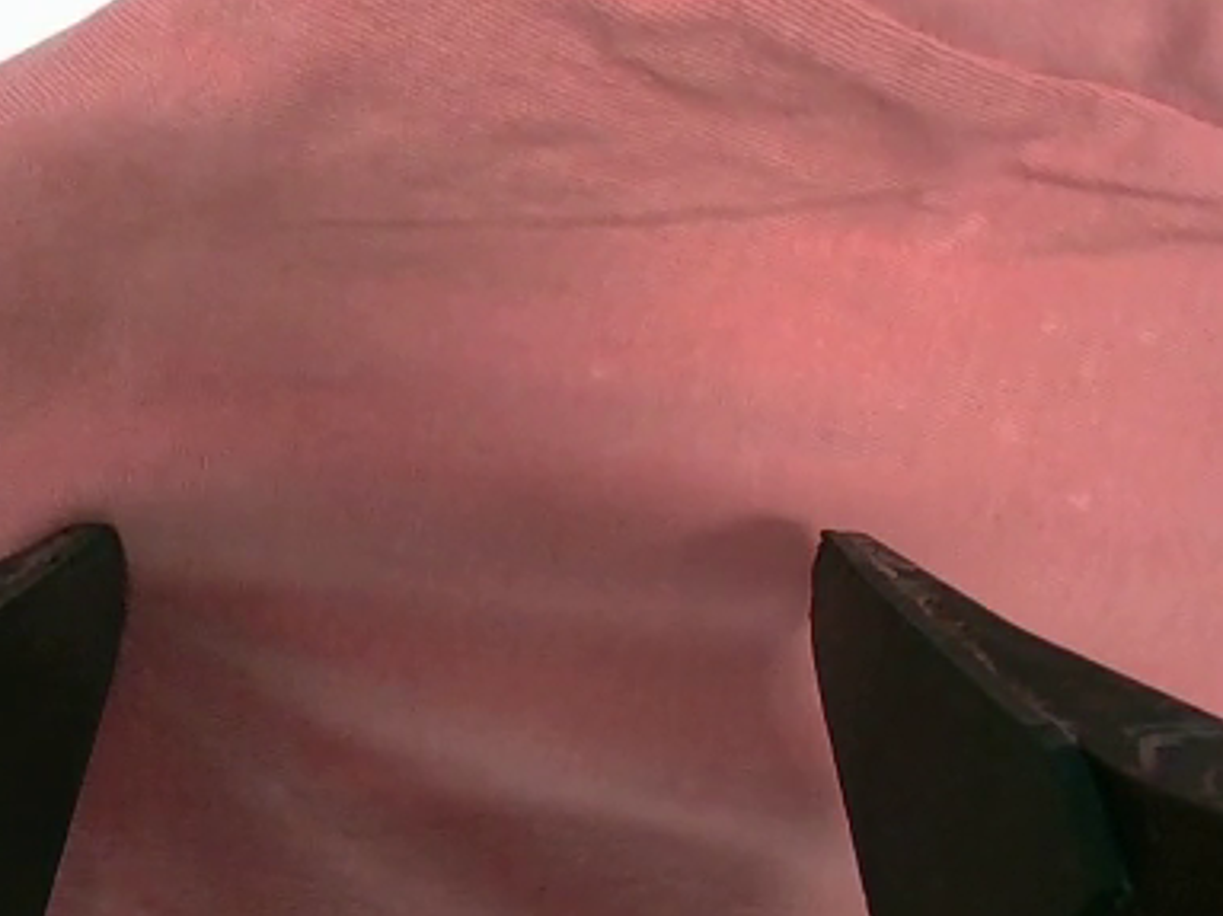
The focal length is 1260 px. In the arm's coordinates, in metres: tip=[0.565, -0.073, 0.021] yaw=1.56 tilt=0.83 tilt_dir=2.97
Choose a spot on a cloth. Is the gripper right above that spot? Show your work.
Cloth: pixel (943, 100)
Spot straight below the gripper: (449, 546)
Error right in the picture ≈ 0.062 m
Error up in the picture ≈ 0.056 m
Picture right, in the arm's axes = (cos(yaw), sin(yaw)) = (cos(1.56), sin(1.56)) = (0.011, 1.000)
Picture up, in the arm's axes = (-sin(yaw), cos(yaw)) = (-1.000, 0.011)
Move = error right × picture right + error up × picture up = 0.062 × (0.011, 1.000) + 0.056 × (-1.000, 0.011) = (-0.055, 0.063) m
Goal = tip + move = (0.565, -0.073) + (-0.055, 0.063) = (0.510, -0.010) m
Distance to move = √((-0.055)² + 0.063²) = 0.084 m
Lined up (within 0.02 m)? 0.084 ≥ 0.02, so no
